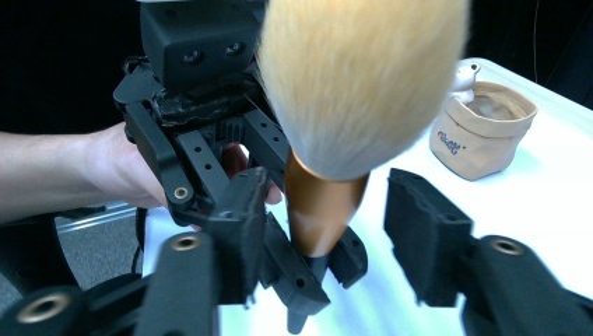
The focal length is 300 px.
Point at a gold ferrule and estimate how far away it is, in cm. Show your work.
Pixel: (323, 199)
Edge pixels: (287, 200), (350, 219)
Size in pixels = √((350 − 287)² + (219 − 200)²) = 66 px
Real size ≈ 1.8 cm
Distance = focal length × real size / size in pixels = 300 × 1.8 / 66 = 8.2 cm
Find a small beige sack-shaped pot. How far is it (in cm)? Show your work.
Pixel: (479, 130)
Edge pixels: (456, 172), (502, 86)
Size in pixels = √((502 − 456)² + (172 − 86)²) = 98 px
Real size ≈ 10.1 cm
Distance = focal length × real size / size in pixels = 300 × 10.1 / 98 = 30.9 cm
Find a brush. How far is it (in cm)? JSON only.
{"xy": [358, 58], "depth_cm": 5.3}
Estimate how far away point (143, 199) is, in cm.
19.8
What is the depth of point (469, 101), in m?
0.298
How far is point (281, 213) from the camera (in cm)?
30.8
